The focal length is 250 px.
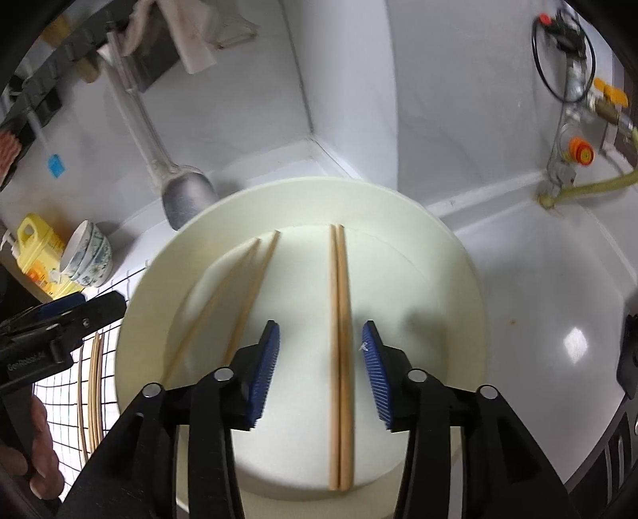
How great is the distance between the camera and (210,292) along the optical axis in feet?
0.776

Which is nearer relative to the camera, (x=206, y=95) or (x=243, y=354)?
(x=243, y=354)

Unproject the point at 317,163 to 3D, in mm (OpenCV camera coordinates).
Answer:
(-5, -184, 392)

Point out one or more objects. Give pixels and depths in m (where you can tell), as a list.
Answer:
- yellow bottle (34,248)
- big plate (459,280): 0.153 m
- metal ladle (188,198): 0.307 m
- counter (558,319)

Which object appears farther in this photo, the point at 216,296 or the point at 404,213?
the point at 216,296

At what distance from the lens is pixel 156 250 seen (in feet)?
1.145

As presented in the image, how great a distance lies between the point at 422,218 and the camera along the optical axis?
0.582 ft

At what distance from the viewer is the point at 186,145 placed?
32.4cm

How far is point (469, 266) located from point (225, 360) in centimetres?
20.2

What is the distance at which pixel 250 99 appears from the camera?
0.308m

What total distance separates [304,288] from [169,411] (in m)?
0.165

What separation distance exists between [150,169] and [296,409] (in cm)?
41.0

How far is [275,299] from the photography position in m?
0.217

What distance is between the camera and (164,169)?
12.89 inches

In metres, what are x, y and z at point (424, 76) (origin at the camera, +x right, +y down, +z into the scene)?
(0.076, -0.143, 0.124)

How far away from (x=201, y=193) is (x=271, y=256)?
0.557 feet

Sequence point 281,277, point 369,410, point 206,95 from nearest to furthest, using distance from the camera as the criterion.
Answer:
point 369,410
point 281,277
point 206,95

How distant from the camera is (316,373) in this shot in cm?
17.2
